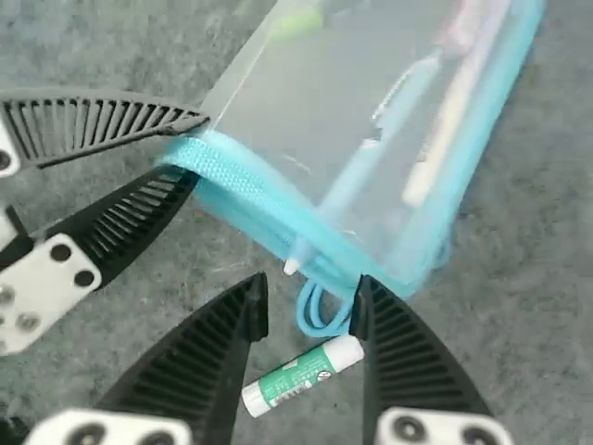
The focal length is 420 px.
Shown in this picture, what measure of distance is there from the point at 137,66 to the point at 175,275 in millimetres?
122

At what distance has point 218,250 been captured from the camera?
0.839 ft

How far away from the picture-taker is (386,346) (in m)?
0.10

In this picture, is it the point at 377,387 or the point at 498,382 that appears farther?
the point at 498,382

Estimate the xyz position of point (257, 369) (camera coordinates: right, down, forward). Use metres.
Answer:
(-0.031, 0.095, 0.273)

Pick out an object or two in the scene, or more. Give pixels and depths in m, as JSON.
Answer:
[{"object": "green-and-white glue stick", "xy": [298, 375], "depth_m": 0.258}]

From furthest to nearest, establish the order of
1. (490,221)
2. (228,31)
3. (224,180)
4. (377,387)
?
(490,221)
(228,31)
(224,180)
(377,387)

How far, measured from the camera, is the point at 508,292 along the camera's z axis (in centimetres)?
28.4

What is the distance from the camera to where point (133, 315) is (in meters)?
0.26

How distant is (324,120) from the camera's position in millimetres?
239

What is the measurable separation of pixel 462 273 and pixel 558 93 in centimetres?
12.7

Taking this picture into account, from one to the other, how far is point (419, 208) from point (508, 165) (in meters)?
0.09

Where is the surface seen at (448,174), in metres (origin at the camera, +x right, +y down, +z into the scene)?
(0.075, -0.025, 0.218)

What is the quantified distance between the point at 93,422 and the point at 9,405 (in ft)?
0.83

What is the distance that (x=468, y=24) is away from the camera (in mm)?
243

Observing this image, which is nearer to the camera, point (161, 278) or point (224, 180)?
point (224, 180)

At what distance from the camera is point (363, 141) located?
0.791ft

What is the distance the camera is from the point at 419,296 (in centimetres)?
27.8
